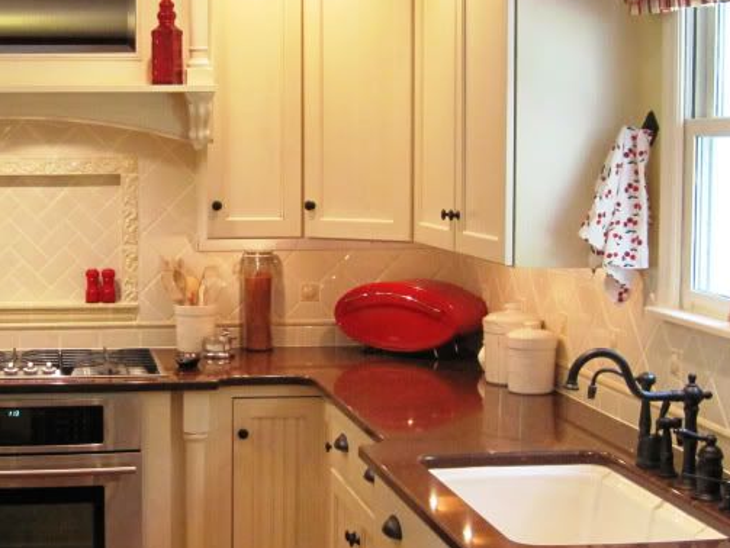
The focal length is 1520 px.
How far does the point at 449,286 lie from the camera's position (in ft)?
15.9

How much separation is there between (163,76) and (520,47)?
124 centimetres

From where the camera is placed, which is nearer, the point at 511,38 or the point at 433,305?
the point at 511,38

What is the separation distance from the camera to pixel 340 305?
192 inches

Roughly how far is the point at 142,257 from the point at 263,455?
33.3 inches

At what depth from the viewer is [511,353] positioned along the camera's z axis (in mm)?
4177

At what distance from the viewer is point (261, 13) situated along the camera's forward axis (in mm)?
4666

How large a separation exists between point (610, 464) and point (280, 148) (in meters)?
1.79

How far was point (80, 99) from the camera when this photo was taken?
4631 millimetres

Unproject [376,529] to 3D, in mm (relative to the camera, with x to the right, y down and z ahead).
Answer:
(26, 594, 3539)

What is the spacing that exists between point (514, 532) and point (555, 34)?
1243mm

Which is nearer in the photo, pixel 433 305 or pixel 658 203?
pixel 658 203

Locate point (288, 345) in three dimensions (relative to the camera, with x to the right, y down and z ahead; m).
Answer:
(-0.26, 0.24, 5.04)

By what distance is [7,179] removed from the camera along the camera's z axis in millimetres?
4869

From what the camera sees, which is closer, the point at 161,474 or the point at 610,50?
the point at 610,50

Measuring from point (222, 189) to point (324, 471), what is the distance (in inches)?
36.7

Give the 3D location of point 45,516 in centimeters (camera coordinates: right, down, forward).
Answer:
(-93, 71, 440)

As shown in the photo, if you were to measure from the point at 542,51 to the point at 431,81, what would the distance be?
67 cm

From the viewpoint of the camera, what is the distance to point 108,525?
14.6 ft

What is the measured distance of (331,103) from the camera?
15.3 ft

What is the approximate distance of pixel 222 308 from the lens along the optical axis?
501cm
